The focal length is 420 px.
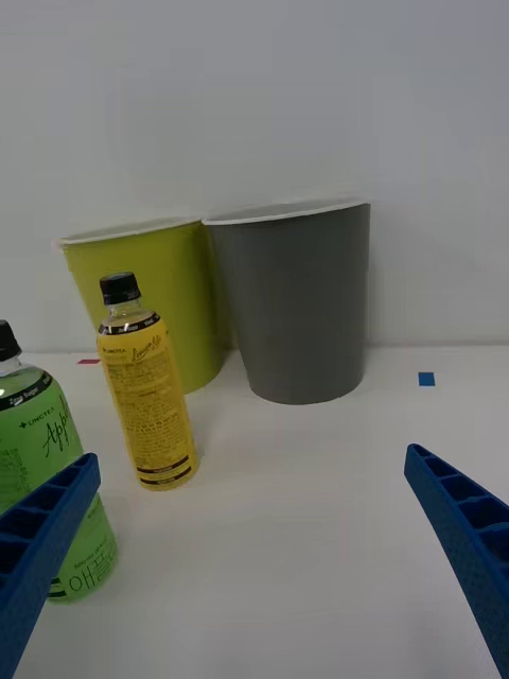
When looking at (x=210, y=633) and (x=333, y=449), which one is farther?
(x=333, y=449)

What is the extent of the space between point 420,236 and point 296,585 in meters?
0.462

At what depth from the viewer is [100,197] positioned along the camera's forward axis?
67.0cm

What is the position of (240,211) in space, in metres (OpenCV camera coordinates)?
(-0.019, -0.189, 0.608)

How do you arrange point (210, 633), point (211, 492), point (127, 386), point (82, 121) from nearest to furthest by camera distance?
point (210, 633) → point (127, 386) → point (211, 492) → point (82, 121)

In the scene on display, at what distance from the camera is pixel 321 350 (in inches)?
18.97

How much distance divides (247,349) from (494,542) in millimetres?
427

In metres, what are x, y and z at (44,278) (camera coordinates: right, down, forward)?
(-0.386, -0.115, 0.764)

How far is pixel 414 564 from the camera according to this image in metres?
0.291

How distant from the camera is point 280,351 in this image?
486 mm

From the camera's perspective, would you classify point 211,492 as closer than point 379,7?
Yes

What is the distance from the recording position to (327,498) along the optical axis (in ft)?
1.189

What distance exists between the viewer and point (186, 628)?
10.69 inches

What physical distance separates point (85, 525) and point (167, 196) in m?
0.495

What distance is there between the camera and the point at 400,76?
498 millimetres

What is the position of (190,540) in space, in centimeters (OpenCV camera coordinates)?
(-5.1, 16.4, 34.0)

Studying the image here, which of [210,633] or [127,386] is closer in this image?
[210,633]

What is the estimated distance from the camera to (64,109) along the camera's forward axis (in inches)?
24.57

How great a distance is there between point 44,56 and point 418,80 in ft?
1.719

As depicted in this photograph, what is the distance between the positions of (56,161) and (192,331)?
37.6 centimetres

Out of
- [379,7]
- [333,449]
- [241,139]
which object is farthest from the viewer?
[241,139]

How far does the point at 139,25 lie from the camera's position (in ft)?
1.805

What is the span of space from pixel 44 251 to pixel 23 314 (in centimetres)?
14.9
